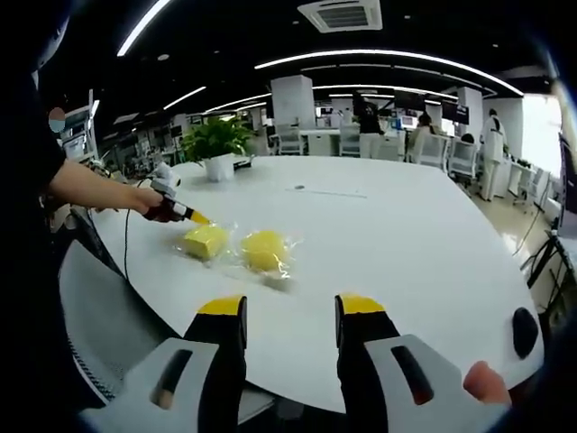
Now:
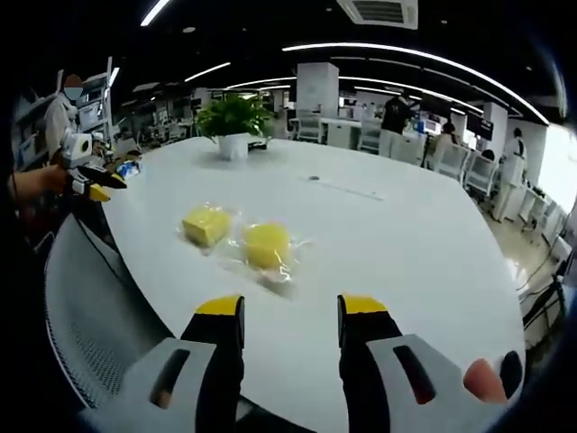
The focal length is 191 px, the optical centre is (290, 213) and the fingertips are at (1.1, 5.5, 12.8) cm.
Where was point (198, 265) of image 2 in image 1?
[201, 276]
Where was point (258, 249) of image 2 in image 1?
[256, 254]
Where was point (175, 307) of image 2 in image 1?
[180, 315]
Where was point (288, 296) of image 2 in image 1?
[288, 291]
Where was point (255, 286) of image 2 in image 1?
[257, 286]
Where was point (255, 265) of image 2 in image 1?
[256, 268]
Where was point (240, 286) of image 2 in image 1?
[242, 288]
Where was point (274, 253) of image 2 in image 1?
[272, 255]
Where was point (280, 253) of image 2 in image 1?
[278, 255]
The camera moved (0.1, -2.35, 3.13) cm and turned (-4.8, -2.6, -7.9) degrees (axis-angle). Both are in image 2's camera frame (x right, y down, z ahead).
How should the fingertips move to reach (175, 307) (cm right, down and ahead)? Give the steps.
Same point in image 1: (180, 315)
Lens distortion: large, but it has little effect on this depth
Corrected for the turn = (180, 315) rotated by (4.8, 2.6, 7.9) degrees = (184, 279)
Disparity in y = 279 - 307 = -28 px
Pixels from centre = 279 - 213 = 66 px
Depth = (focal length * move down - pixels from centre * move ahead) / disparity = (191 * (-2.35) - 66 * 3.13) / (-28) = (-448.85 - 206.58) / (-28) = -655.43 / (-28) = 23.4 cm
Right of the camera ≈ -18.0 cm
Down from the camera ≈ 14.8 cm
From the fingertips = (right, down, depth) - fingertips = (-18.0, 14.8, 23.4) - (1.1, 5.5, 12.8) = (-19.1, 9.3, 10.6) cm
Between the fingers? no
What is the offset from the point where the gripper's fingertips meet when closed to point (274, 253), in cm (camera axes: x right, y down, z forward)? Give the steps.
Same point in image 1: (272, 255)
Lens distortion: small
Corrected for the turn = (272, 255) rotated by (4.8, 2.6, 7.9) degrees = (276, 236)
Disparity in y = 236 - 253 = -17 px
Pixels from centre = 236 - 213 = 23 px
Depth = (focal length * move down - pixels from centre * move ahead) / disparity = (191 * (-2.35) - 23 * 3.13) / (-17) = (-448.85 - 71.99) / (-17) = -520.84 / (-17) = 30.6 cm
Right of the camera = (x - centre x) * depth / focal length = (274 - 290) * 30.6 / 191 = -2.6 cm
Down from the camera = (y - centre y) * depth / focal length = (253 - 213) * 30.6 / 191 = 6.4 cm
From the fingertips = (right, down, depth) - fingertips = (-2.6, 6.4, 30.6) - (1.1, 5.5, 12.8) = (-3.7, 0.9, 17.8) cm
Between the fingers? no
